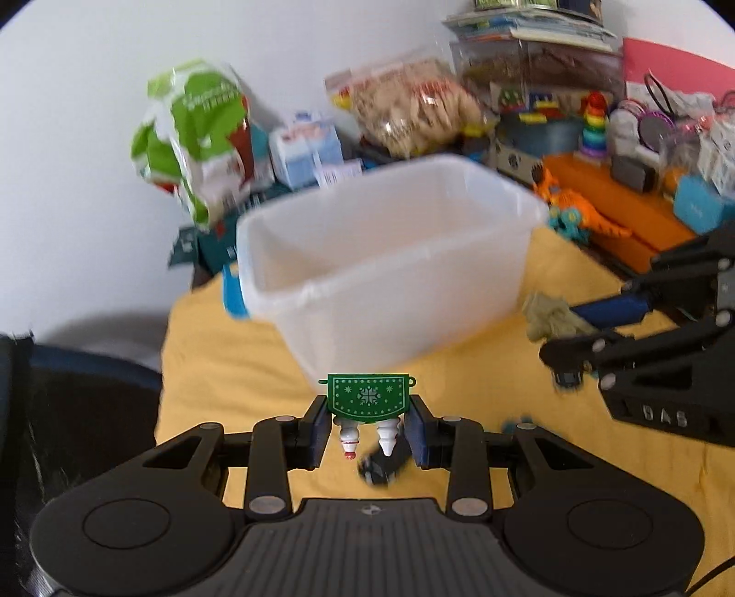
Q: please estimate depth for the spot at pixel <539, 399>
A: 10.7 inches.
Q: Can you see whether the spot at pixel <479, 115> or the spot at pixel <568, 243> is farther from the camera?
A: The spot at pixel <479, 115>.
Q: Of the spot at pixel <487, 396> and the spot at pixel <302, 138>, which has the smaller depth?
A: The spot at pixel <487, 396>.
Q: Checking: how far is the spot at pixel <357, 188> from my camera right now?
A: 13.9 inches.
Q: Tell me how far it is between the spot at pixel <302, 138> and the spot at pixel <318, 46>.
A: 9.3 inches.
